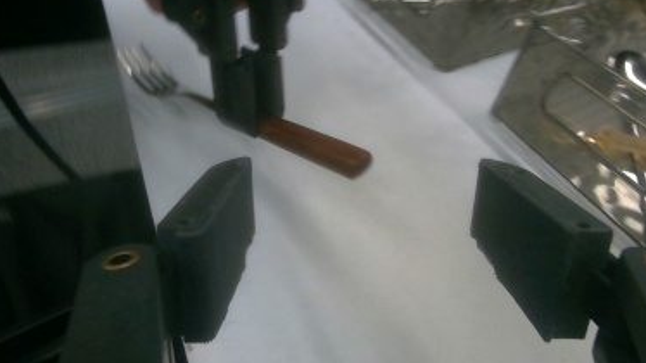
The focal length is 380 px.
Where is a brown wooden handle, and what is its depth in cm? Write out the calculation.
Location: (325, 151)
Endpoints: (308, 159), (318, 133)
Apparent size = sqrt((318 - 308)^2 + (159 - 133)^2) = 28 px
True size ≈ 1.3 cm
Depth = focal length * true size / apparent size = 380 * 1.3 / 28 = 17.6 cm
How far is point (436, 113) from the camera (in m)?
0.282
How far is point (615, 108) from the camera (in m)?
0.202
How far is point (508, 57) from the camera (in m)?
0.337
